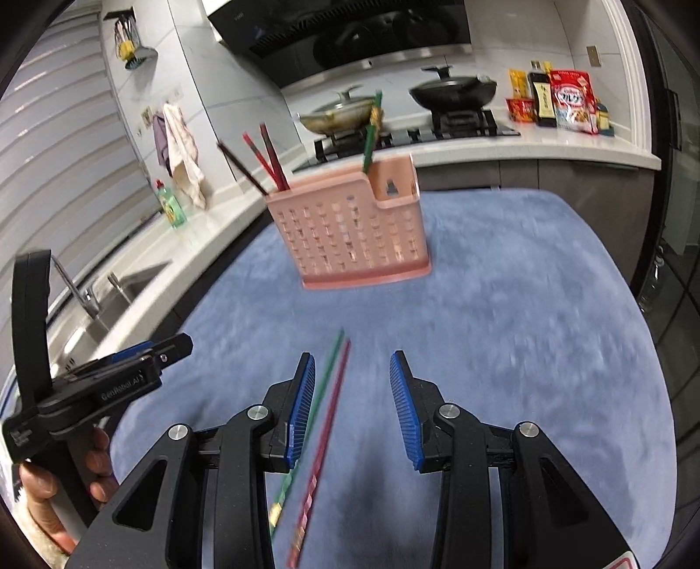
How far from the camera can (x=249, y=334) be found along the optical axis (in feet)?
1.159

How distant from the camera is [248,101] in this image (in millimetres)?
835

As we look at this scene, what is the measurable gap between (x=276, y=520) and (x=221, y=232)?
0.610 metres

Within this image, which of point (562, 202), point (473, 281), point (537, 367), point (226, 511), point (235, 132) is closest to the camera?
point (226, 511)

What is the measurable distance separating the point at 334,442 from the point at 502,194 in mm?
526

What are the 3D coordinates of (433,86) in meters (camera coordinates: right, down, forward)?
(0.256, -0.652, 0.640)

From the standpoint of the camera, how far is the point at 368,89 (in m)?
0.976

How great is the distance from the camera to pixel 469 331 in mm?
257

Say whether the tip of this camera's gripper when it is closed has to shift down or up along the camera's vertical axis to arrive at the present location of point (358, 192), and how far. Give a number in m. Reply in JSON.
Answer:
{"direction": "up", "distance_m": 0.148}

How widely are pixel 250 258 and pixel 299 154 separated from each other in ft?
2.914

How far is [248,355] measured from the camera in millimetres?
322

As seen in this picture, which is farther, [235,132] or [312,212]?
[235,132]

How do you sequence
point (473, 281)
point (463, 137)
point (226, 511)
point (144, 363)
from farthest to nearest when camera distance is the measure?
point (463, 137) → point (473, 281) → point (144, 363) → point (226, 511)

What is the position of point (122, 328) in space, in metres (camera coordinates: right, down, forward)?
(-0.448, 0.066, 0.384)

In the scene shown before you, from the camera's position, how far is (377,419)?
0.718 ft

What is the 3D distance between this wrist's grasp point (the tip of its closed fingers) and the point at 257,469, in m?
0.077

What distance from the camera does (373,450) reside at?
197 mm

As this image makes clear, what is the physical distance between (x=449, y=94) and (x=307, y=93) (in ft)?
2.437

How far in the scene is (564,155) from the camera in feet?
1.608

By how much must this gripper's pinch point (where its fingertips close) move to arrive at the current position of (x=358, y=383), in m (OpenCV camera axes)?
(0.005, 0.049, 0.122)

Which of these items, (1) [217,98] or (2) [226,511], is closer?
(2) [226,511]

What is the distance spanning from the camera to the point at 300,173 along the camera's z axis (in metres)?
0.821

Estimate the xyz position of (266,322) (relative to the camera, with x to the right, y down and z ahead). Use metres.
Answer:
(-0.119, 0.039, 0.362)

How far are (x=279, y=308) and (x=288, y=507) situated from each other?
0.265 metres

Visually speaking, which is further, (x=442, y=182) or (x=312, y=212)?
(x=442, y=182)

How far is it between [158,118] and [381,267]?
102.8 cm

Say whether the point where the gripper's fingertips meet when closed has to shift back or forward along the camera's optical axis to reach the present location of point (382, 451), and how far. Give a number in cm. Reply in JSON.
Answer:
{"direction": "forward", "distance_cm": 6.6}
